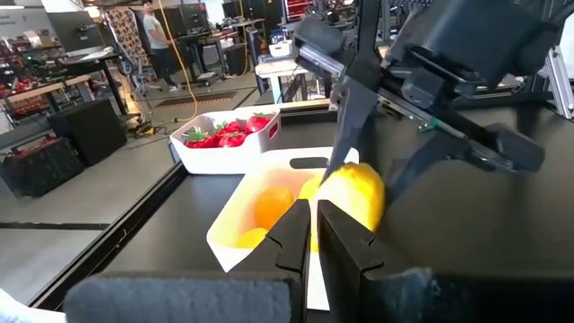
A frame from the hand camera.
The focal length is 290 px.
Prompt: Estimate the camera's range to pixel (x=337, y=196). Tell me briefly.
Response: Pixel (x=337, y=196) sits about 209 millimetres away.

Prompt: Estimate the camera's range to pixel (x=291, y=152). Tell me briefly.
Response: Pixel (x=291, y=152) sits about 409 millimetres away.

Prompt: Estimate the camera's range to pixel (x=409, y=178). Tell me briefly.
Response: Pixel (x=409, y=178) sits about 208 millimetres away.

